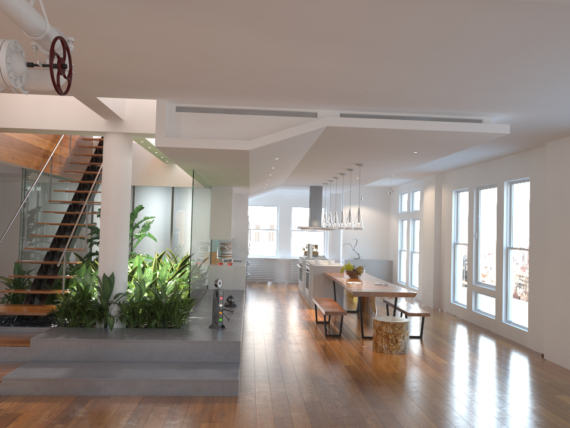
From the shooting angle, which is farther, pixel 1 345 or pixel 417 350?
pixel 417 350

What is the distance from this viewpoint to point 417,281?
12.3 meters

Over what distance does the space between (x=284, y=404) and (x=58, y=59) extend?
11.3ft

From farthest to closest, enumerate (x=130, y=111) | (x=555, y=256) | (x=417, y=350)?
(x=417, y=350)
(x=555, y=256)
(x=130, y=111)

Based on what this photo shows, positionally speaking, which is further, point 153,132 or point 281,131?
point 153,132

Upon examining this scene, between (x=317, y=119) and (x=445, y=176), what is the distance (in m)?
6.06

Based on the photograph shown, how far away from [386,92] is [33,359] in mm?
4258

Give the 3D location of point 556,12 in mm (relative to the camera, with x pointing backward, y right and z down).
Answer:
(-2740, 1417, -1048)

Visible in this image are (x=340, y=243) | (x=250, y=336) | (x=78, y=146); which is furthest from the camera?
(x=340, y=243)

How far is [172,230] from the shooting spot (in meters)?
10.3

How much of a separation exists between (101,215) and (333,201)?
9.56 metres

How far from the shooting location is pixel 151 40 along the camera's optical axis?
333 centimetres

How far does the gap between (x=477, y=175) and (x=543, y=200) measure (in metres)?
2.09

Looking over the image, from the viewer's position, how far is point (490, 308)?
8538mm

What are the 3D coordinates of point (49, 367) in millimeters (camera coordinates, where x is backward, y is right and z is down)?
(-5074, -2245, 1462)

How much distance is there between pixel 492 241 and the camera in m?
8.55

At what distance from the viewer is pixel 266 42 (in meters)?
3.31

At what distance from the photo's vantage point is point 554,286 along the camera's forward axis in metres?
6.42

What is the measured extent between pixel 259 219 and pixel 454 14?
12.4m

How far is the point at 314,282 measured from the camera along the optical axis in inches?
397

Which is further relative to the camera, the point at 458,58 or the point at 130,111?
the point at 130,111

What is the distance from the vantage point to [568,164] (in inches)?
244

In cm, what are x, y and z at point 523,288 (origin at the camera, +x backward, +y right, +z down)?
(-753, 341, 106)
